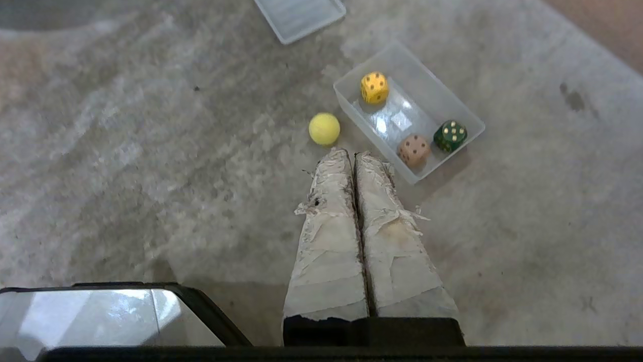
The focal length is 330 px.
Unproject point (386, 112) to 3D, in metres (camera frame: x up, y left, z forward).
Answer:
(0.153, -0.146, 0.731)

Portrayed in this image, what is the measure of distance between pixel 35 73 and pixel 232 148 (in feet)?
1.917

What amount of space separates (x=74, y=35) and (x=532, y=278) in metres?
1.236

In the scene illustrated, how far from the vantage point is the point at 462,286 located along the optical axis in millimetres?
617

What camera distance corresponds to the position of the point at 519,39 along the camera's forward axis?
76.9cm

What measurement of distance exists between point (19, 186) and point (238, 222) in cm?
52.9

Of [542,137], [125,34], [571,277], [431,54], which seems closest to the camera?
[571,277]

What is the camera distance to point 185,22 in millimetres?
851

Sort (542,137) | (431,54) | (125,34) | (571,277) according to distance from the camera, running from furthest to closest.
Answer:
(125,34) > (431,54) > (542,137) > (571,277)

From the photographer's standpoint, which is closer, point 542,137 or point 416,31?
point 542,137

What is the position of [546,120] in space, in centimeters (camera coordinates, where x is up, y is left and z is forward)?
(13.3, -49.4, 70.4)

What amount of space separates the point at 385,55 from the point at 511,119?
31.1 cm

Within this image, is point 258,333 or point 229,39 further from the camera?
point 229,39

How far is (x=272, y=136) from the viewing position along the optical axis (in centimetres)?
73.5

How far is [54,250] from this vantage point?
2.274ft

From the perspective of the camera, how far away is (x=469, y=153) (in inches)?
27.23

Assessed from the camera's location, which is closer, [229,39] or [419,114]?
[419,114]

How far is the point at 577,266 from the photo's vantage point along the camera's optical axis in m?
0.618

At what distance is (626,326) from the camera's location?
58.7 cm

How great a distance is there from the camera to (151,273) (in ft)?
2.184

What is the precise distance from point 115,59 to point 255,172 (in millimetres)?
498

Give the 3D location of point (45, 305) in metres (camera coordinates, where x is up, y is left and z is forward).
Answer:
(-0.156, 0.346, 0.405)

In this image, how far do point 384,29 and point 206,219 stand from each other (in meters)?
0.618
